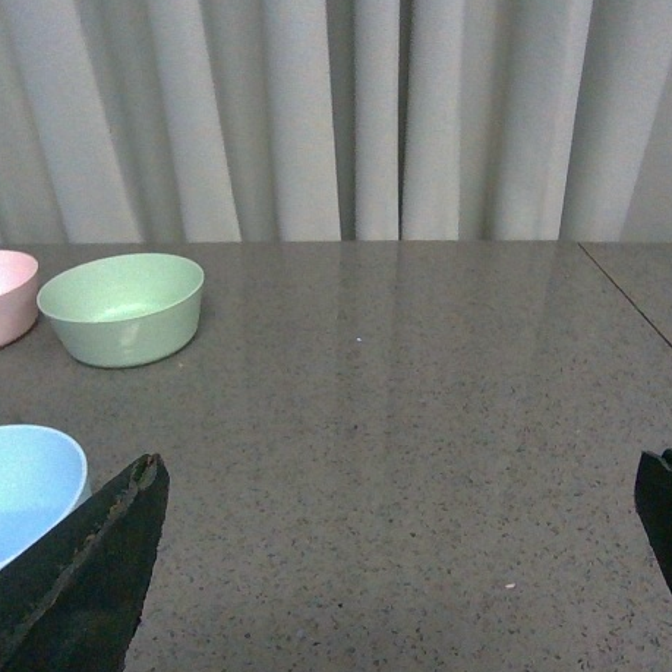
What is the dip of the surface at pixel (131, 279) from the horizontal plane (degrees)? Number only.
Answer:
72
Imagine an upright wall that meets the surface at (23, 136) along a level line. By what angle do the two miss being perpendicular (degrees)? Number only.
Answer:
86
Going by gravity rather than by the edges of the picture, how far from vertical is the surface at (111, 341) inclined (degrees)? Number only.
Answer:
15
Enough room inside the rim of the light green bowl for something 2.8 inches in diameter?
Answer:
yes
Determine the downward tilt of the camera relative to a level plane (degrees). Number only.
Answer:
29
